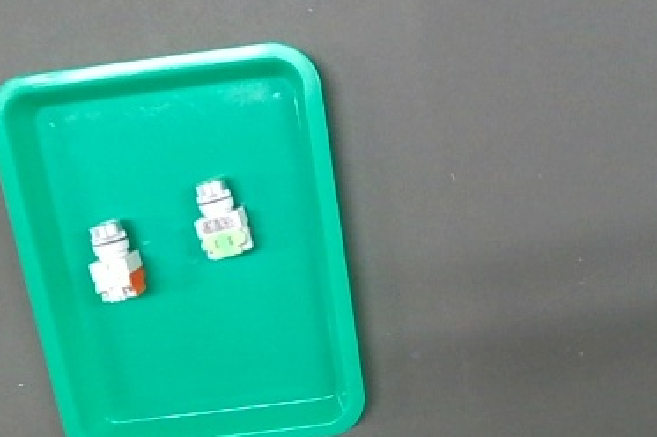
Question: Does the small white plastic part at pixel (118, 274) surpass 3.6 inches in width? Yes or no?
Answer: No

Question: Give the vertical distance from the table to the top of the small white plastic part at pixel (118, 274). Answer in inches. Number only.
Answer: 1.4

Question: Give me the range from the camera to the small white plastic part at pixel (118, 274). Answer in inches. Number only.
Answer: 21.8

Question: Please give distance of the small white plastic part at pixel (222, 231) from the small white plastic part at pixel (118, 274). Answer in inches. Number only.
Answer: 3.6

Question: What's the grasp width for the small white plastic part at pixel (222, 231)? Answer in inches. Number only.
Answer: 1.6

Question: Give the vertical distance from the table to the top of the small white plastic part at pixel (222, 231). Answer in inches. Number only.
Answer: 1.1

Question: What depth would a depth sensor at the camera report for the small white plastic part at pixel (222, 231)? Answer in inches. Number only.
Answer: 21.8

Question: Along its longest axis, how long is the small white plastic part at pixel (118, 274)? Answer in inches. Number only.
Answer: 2.5

